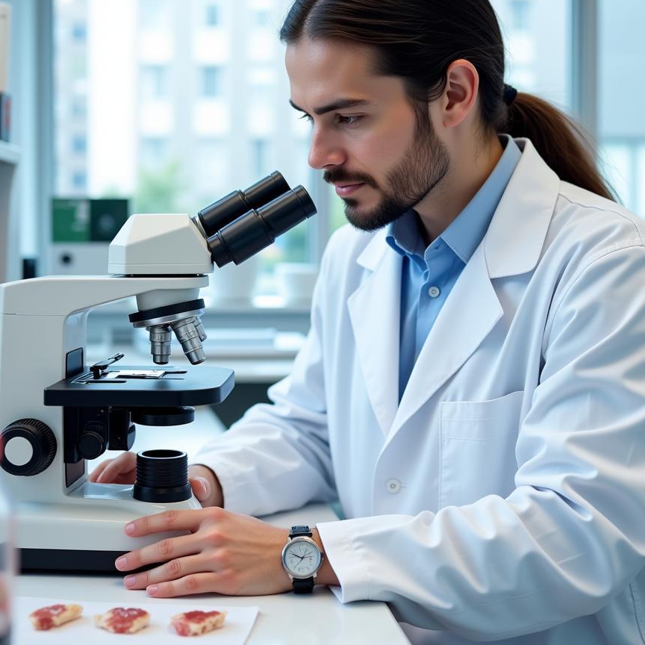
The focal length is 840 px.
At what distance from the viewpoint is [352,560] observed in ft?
2.95

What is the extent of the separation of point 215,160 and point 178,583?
2.56 m

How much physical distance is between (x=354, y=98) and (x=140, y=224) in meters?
0.36

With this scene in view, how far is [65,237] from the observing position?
9.03 ft

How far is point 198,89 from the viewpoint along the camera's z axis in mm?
3283

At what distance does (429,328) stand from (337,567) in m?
0.49

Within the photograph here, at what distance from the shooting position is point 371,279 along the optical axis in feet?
4.53

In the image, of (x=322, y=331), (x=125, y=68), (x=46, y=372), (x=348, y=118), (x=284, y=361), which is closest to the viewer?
(x=46, y=372)

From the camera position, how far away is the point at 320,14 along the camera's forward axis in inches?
46.0

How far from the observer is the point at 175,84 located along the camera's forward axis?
3.28 meters

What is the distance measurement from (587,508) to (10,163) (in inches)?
61.8

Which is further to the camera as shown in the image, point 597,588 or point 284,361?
point 284,361

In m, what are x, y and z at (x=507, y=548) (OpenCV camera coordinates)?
(0.19, 0.24, 0.88)

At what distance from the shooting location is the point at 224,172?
3.29 meters

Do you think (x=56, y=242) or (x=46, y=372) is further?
(x=56, y=242)

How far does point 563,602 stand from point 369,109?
680mm

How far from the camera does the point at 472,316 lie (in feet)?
3.82

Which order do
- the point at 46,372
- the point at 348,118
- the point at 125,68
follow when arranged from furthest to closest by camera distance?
the point at 125,68
the point at 348,118
the point at 46,372

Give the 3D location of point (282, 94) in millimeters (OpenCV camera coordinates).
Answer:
(-157, -897, 3280)

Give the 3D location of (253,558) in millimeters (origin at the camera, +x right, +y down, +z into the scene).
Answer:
(-75, 257, 921)

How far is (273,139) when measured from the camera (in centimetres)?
330

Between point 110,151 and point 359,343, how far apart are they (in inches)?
89.2

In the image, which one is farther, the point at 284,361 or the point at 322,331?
the point at 284,361
